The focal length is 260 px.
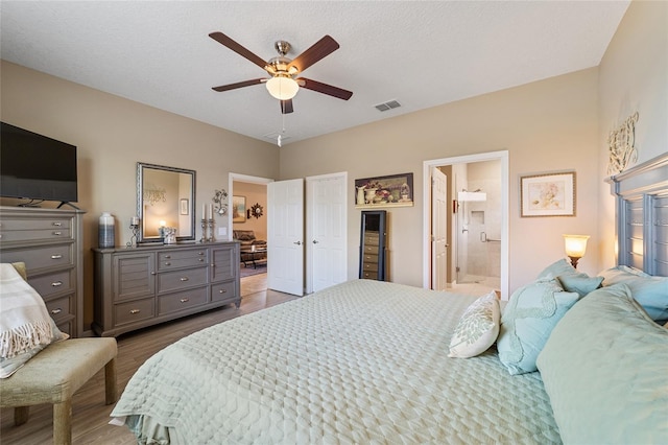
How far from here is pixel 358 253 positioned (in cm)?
413

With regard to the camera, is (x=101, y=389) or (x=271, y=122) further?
(x=271, y=122)

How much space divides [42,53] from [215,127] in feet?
6.27

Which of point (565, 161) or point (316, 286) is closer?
point (565, 161)

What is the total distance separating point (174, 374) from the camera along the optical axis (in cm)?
115

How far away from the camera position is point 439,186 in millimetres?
3916

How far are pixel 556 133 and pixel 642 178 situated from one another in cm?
149

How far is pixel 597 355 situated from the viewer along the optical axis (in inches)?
25.8

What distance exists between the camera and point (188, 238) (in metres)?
3.74

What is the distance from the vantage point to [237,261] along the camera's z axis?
390cm

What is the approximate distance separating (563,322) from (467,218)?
5691 millimetres

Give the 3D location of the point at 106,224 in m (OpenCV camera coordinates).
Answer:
(-2.52, 0.02, 2.86)

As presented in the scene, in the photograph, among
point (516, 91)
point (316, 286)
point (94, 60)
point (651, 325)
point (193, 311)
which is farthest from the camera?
point (316, 286)

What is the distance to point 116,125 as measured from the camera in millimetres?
3090

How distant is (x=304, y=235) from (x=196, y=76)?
284 centimetres

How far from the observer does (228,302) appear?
3.79 meters

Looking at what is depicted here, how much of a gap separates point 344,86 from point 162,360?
291 centimetres

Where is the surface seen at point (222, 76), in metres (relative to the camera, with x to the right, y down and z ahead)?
(-1.15, -1.50, 2.66)

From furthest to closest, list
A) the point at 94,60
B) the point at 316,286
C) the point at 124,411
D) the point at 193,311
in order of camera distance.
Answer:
the point at 316,286 → the point at 193,311 → the point at 94,60 → the point at 124,411

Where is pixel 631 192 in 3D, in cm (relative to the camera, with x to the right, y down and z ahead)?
(189, -19, 164)

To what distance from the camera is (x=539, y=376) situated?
102 centimetres

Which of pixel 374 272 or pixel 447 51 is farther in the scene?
pixel 374 272

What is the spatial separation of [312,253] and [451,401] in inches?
153
